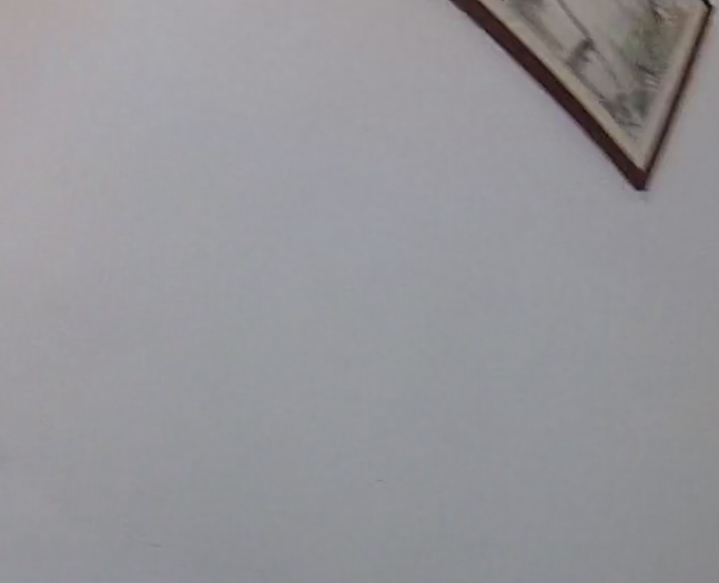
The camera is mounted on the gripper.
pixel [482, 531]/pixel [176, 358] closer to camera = pixel [176, 358]
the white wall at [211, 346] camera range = 797 mm
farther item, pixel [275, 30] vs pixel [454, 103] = pixel [454, 103]
